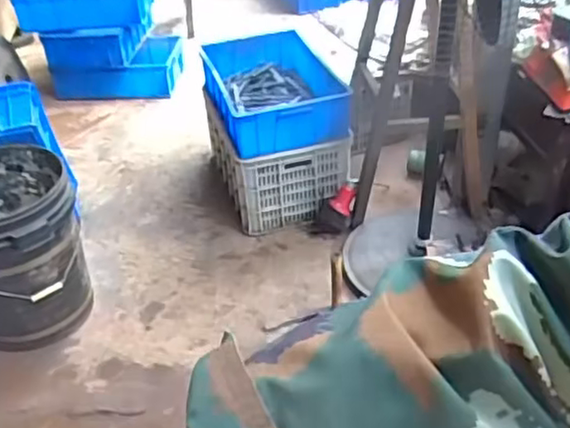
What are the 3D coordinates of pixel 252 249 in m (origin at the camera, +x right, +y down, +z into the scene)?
(-0.104, 0.112, 2.052)

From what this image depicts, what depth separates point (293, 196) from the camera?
2.059 meters

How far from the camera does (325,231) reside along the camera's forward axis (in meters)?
2.090

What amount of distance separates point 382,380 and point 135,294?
1742 millimetres

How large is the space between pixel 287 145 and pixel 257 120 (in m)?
0.126

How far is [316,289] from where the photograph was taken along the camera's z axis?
1.888m

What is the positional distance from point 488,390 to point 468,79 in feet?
5.467

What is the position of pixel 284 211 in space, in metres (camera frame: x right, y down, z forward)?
(-0.001, -0.007, 2.089)

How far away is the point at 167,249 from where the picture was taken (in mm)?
2092

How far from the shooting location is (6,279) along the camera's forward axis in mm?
1571

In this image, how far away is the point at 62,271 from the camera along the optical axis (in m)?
1.647

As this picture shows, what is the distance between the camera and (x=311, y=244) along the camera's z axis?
81.00 inches

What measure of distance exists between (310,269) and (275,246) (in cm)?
16.1

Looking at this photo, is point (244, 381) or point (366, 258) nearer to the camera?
point (244, 381)

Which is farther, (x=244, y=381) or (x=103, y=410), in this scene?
(x=103, y=410)

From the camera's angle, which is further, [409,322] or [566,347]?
[409,322]

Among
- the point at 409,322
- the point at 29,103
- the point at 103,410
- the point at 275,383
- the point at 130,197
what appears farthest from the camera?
the point at 130,197

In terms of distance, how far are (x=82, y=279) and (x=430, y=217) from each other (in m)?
1.045

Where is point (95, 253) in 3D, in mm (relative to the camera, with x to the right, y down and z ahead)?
(-617, 128, 2094)

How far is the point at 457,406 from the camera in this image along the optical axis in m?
0.263

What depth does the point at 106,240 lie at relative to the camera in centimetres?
215.8

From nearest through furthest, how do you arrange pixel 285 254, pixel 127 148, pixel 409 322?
pixel 409 322 → pixel 285 254 → pixel 127 148

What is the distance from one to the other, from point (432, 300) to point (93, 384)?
147.9cm
